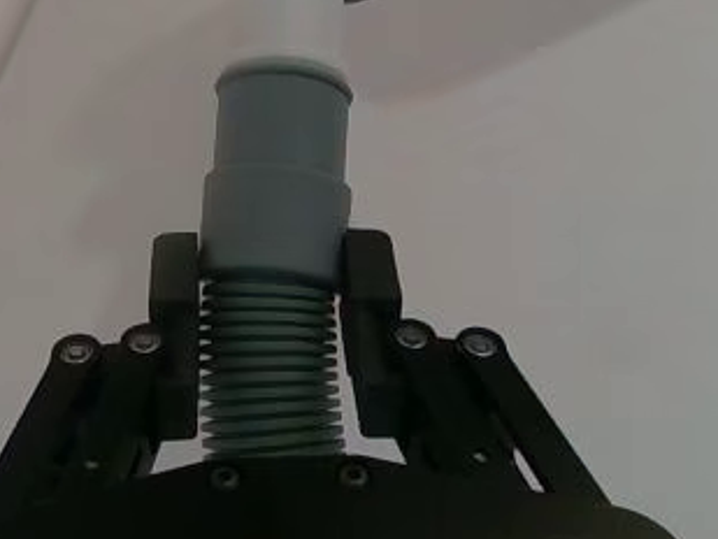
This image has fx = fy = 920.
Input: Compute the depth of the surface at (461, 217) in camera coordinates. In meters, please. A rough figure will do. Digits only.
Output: 0.31
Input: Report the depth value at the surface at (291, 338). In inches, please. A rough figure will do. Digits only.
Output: 6
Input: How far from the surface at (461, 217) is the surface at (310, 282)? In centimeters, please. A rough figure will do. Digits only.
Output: 17
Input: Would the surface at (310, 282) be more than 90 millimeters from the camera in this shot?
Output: Yep
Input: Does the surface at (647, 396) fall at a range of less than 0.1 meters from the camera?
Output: Nope
